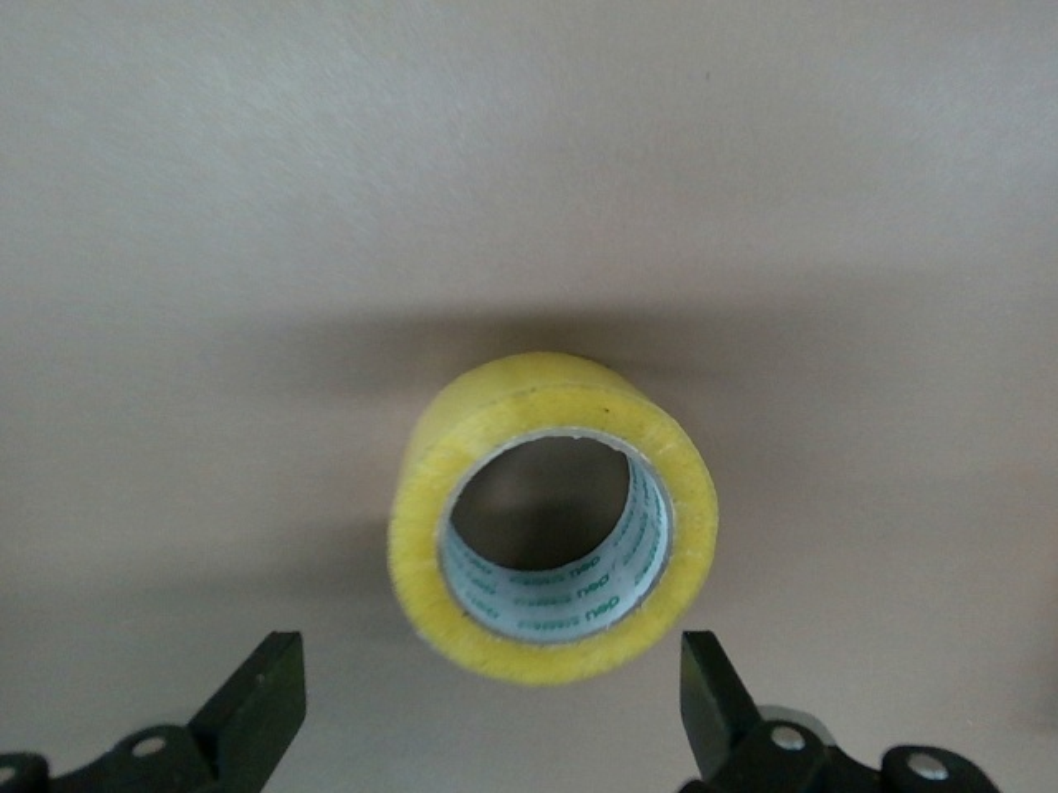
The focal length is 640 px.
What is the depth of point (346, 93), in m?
0.205
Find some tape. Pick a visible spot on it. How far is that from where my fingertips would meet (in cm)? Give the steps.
Where the fingertips would meet: at (493, 645), depth ≈ 16.4 cm
Tape: at (567, 623), depth ≈ 23.0 cm
Ahead = object depth − fingertip depth = 23.0 − 16.4 = 6.6 cm
Right of the fingertips ≈ 2.2 cm
Down from the fingertips ≈ 1.7 cm
Total distance = √(ahead² + right² + down²) = √(6.6² + 2.2² + 1.7²) = 7.2 cm
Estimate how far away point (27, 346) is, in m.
0.211
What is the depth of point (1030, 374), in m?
0.271
